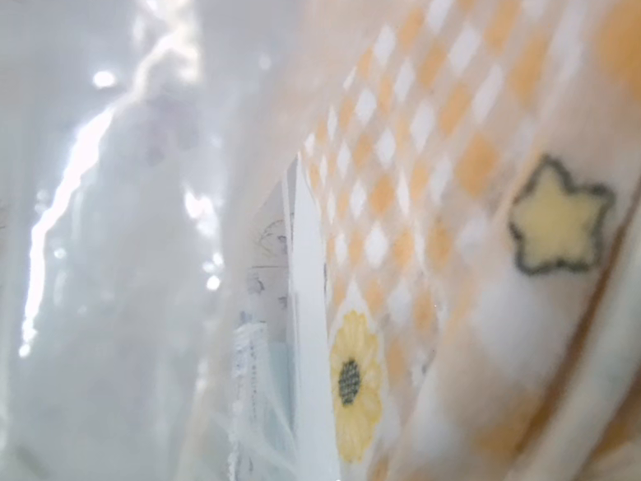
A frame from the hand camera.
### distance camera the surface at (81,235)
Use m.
~0.52 m

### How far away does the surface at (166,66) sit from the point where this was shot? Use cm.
~54 cm

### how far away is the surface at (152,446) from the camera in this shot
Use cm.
~53 cm

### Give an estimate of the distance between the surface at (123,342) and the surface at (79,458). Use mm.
~98 mm

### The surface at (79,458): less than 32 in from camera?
yep

